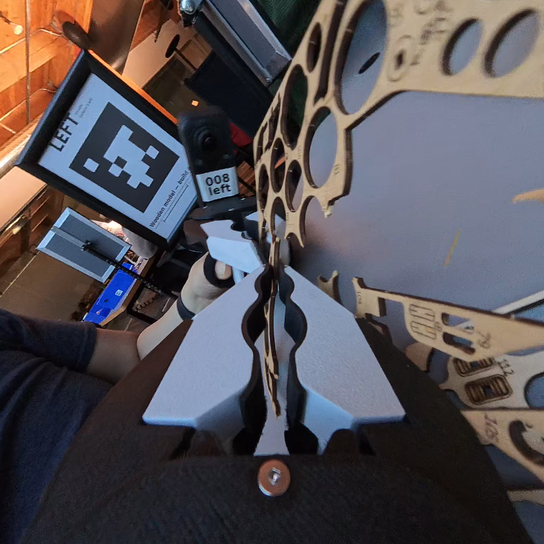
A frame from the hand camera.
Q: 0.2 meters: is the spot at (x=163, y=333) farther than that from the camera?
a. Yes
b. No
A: a. Yes
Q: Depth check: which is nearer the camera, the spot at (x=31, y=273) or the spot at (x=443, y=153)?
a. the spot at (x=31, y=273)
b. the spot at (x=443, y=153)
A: b. the spot at (x=443, y=153)
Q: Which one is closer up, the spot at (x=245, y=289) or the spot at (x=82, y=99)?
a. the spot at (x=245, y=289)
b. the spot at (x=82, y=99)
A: a. the spot at (x=245, y=289)
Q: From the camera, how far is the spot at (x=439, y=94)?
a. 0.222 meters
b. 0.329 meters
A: a. 0.222 meters
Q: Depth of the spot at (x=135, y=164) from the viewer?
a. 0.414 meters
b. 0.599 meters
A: b. 0.599 meters
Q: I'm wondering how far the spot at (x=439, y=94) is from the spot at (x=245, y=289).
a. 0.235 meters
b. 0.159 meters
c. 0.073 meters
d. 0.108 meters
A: a. 0.235 meters
